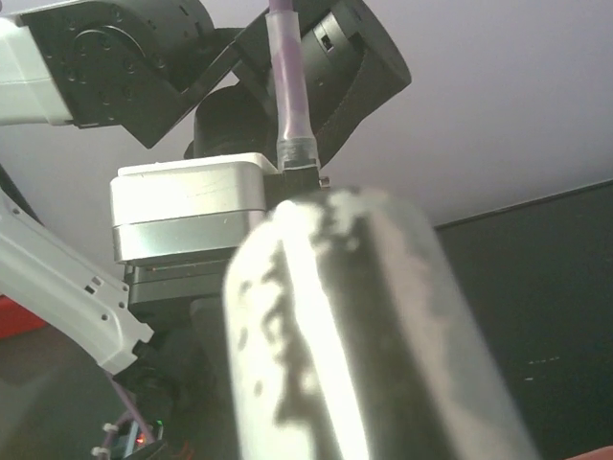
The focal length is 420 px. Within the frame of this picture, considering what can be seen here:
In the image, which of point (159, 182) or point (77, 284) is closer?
point (159, 182)

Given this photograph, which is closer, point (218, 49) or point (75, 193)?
point (218, 49)

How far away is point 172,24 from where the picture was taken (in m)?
0.20

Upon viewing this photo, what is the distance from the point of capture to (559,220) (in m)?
0.61

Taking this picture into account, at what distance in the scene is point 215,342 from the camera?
15.4cm

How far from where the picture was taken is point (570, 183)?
730 millimetres

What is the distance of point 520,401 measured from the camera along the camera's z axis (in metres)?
0.40

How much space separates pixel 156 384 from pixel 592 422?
0.39 m

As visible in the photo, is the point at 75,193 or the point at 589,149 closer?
the point at 75,193

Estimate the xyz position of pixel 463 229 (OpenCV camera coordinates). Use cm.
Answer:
(24.0, -0.1, 64.0)

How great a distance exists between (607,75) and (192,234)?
0.75 metres

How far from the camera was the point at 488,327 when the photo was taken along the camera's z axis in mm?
482

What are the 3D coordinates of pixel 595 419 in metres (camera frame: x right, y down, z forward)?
(0.261, 0.171, 0.376)

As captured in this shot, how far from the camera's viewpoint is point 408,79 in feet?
0.64

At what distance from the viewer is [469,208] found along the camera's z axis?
73.4 centimetres

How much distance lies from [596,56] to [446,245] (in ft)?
1.17

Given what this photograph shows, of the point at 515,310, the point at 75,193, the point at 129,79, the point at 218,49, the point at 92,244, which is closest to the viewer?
the point at 129,79

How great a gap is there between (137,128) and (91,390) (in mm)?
464

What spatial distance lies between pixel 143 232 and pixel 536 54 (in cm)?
67.3

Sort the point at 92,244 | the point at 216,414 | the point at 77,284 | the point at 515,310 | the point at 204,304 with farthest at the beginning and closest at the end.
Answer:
1. the point at 92,244
2. the point at 515,310
3. the point at 216,414
4. the point at 77,284
5. the point at 204,304

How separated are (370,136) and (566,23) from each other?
0.31m

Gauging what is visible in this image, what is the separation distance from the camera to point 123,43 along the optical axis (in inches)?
7.10

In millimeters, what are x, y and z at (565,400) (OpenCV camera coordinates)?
(246, 162, 395)
